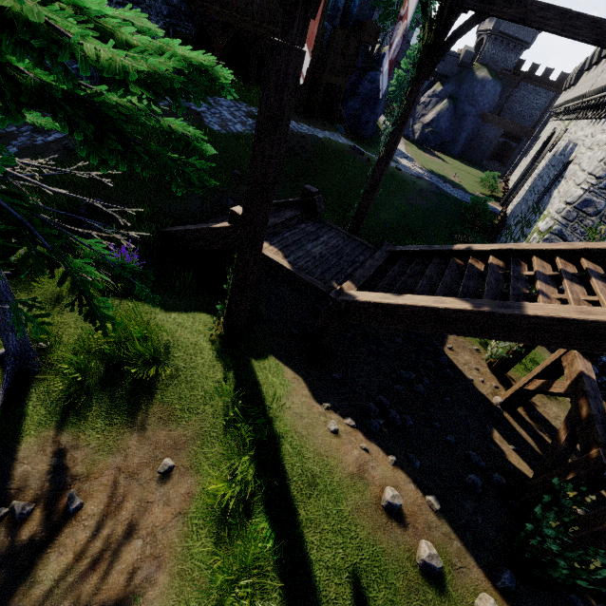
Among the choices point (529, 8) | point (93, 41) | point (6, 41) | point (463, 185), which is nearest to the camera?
point (6, 41)

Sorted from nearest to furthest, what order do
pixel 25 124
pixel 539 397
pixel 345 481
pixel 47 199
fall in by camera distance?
pixel 345 481 → pixel 47 199 → pixel 539 397 → pixel 25 124

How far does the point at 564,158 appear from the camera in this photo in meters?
15.7

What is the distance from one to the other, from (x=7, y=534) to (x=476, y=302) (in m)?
6.99

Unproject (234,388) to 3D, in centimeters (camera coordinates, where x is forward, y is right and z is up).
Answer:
(515, -117, -145)

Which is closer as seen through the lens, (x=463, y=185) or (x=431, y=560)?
(x=431, y=560)

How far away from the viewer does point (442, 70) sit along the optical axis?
1726 inches

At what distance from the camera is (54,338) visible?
214 inches

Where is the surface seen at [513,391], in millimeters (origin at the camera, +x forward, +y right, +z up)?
(8214, 5682, -2395)

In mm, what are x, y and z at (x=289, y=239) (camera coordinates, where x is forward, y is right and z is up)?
(7378, -336, 1538)

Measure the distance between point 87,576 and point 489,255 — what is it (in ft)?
28.2

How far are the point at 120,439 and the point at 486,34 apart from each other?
6075 centimetres

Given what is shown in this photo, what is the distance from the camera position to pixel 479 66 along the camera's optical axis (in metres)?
41.7

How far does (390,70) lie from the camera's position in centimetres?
700

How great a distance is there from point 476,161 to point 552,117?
42.1 ft

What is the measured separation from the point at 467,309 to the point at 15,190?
35.5 feet

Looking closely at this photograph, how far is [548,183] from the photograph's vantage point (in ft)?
49.2

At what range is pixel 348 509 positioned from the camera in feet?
13.8

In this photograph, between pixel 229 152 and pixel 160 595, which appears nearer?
pixel 160 595

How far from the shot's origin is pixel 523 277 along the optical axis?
5.83 m

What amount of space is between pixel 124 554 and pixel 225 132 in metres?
12.6

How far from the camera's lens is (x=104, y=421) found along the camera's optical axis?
4.74 meters
